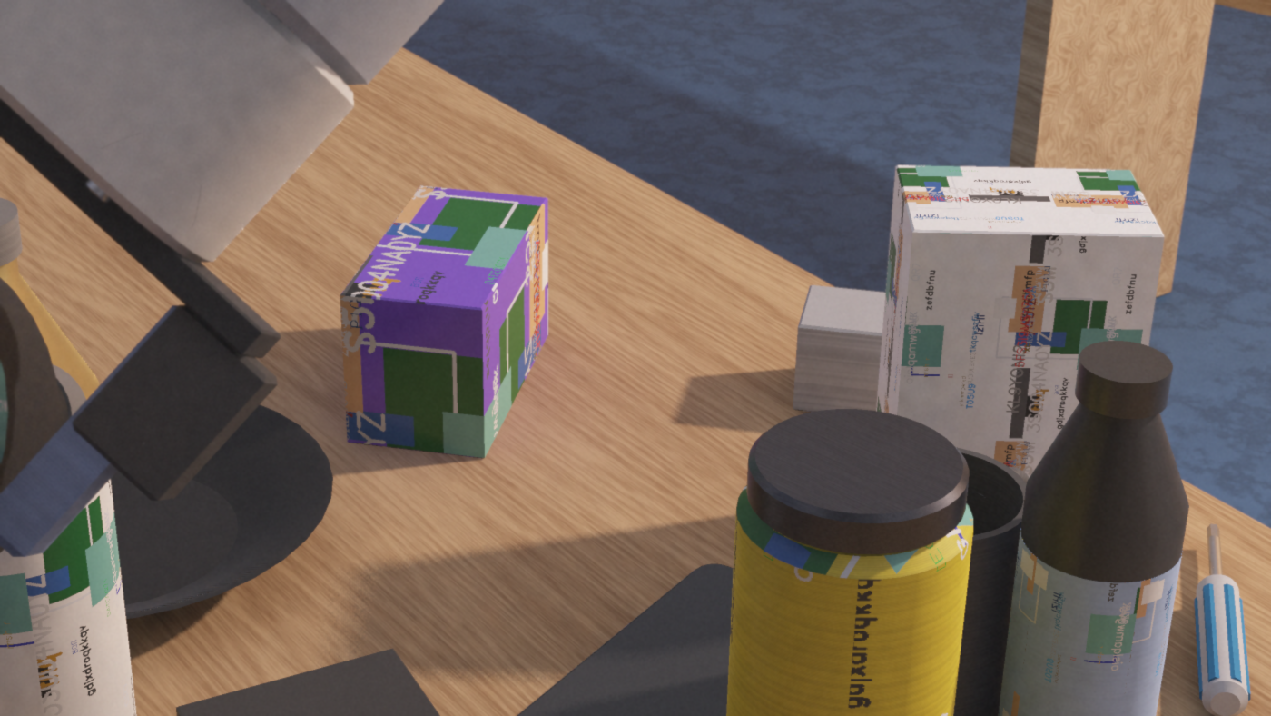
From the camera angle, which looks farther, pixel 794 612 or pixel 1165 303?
pixel 1165 303

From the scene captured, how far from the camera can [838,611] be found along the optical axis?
65.3 cm

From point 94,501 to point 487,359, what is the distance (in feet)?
0.895

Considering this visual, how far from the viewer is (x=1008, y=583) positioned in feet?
2.476

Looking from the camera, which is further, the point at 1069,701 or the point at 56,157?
the point at 1069,701

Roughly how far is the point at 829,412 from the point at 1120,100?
1.871 metres

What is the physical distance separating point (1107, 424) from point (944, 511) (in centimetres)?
7.9

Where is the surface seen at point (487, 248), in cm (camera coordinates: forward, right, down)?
(98.7, -6.8, -5.0)

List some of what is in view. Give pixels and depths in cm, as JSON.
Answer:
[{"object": "box", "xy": [446, 321], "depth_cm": 93.8}, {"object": "block", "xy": [839, 350], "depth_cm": 99.3}]

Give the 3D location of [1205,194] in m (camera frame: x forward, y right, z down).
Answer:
(2.964, 0.787, -0.225)

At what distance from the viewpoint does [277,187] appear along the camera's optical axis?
1.291 feet

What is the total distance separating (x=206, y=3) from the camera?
37.0cm

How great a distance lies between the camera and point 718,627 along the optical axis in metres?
0.839

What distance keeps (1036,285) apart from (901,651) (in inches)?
8.41

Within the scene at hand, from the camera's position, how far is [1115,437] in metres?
0.696

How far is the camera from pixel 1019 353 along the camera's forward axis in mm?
838

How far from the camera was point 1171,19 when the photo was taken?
247.1cm

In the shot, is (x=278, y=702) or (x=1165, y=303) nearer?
(x=278, y=702)
